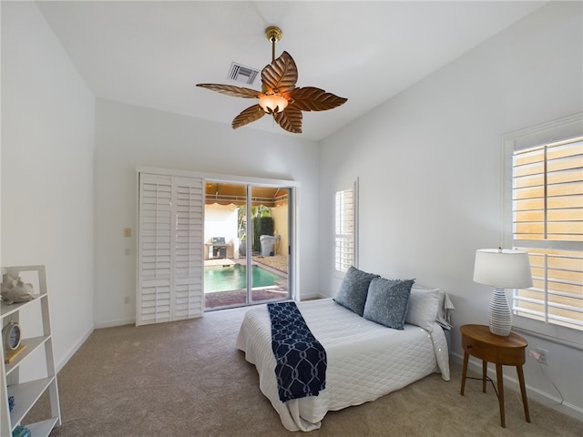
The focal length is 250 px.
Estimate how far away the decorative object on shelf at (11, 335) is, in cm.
143.1
